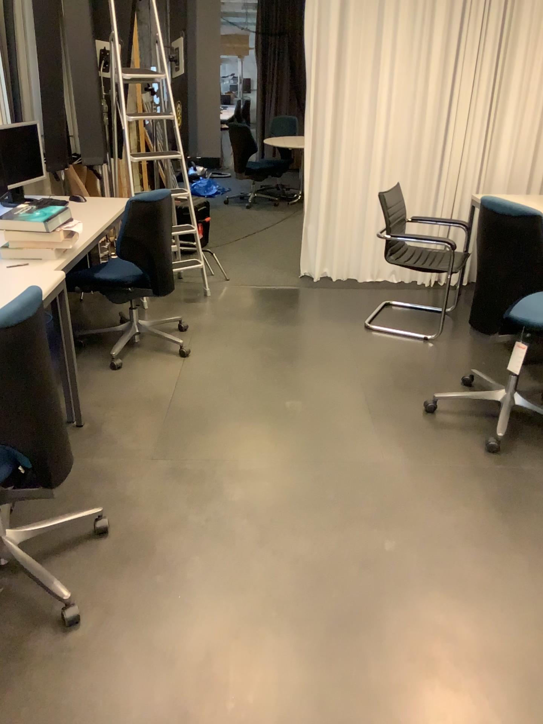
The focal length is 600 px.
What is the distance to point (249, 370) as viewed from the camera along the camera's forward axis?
3.30 m

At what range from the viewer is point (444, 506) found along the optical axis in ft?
7.45

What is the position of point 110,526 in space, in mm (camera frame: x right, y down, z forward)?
(-569, 611, 2131)

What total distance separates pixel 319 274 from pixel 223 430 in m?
2.30

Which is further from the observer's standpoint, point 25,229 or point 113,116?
point 113,116

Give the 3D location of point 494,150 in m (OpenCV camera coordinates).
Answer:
(1.61, -1.47, 4.30)

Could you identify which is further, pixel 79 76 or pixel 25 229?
pixel 79 76

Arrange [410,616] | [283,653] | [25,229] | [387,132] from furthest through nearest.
[387,132]
[25,229]
[410,616]
[283,653]

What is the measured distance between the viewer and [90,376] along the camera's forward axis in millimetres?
3141

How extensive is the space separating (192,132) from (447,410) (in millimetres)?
2578

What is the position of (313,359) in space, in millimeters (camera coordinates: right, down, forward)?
(251, 29, 3447)

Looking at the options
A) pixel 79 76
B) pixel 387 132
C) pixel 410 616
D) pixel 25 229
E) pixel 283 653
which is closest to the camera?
pixel 283 653

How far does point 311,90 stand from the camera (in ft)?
13.8

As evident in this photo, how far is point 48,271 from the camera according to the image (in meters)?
2.35

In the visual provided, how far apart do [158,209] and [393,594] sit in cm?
220

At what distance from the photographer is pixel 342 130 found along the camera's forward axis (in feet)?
14.1

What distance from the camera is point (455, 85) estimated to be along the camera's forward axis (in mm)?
4156

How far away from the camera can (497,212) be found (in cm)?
242

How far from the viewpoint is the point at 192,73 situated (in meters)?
4.02

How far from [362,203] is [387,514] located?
9.41ft

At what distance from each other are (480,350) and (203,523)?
6.73 ft

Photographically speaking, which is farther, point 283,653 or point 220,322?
point 220,322

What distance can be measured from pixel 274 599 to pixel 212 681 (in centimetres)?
32
